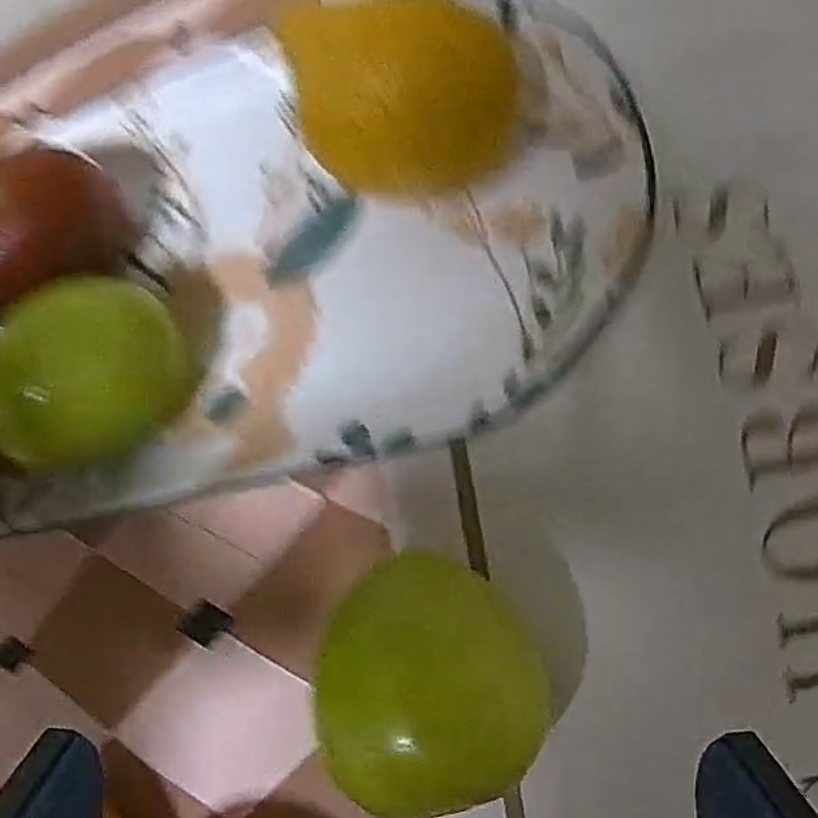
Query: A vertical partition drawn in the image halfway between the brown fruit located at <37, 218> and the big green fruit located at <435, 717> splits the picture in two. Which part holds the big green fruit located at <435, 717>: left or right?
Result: right
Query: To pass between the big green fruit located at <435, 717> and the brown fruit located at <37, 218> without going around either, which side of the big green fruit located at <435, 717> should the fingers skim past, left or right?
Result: left
